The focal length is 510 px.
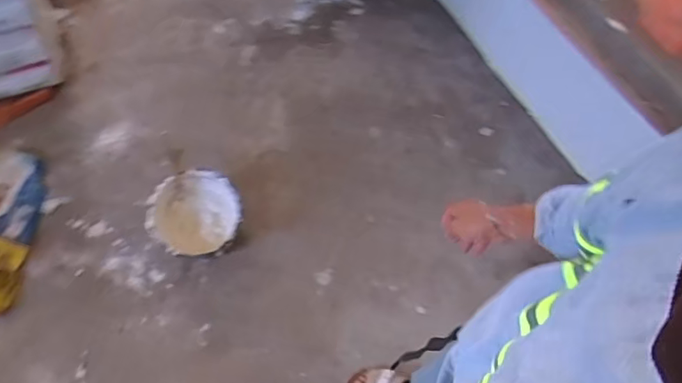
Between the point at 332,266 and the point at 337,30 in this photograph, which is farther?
the point at 337,30

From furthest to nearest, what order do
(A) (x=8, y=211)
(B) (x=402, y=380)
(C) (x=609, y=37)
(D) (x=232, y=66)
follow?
1. (D) (x=232, y=66)
2. (A) (x=8, y=211)
3. (B) (x=402, y=380)
4. (C) (x=609, y=37)

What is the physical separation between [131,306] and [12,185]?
21.60 inches

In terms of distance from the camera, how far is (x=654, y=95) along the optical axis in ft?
3.551

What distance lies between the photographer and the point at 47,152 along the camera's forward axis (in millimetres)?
1578

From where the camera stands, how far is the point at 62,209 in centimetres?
152.5

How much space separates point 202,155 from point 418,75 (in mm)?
825

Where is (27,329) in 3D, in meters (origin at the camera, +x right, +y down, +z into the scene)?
(-0.869, 0.383, 1.378)

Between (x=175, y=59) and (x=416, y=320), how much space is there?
3.778ft

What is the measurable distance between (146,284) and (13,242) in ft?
1.475

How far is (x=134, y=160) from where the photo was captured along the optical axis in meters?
1.606

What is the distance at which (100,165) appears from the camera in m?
1.627

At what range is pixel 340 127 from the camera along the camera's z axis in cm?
173.9

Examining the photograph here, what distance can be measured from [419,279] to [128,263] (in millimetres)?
878

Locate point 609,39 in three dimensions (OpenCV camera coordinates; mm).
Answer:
(566, -323, 1090)

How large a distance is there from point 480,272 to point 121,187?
1160mm

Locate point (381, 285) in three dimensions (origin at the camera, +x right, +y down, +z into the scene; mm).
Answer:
(118, 279, 1524)

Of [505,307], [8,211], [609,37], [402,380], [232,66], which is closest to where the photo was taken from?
[505,307]

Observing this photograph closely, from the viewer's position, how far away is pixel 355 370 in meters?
1.406

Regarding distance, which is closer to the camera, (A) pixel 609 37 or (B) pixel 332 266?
(A) pixel 609 37

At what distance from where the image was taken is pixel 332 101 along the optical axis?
1.771 metres

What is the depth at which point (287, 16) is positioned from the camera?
1.942 meters

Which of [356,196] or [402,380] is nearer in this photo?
[402,380]
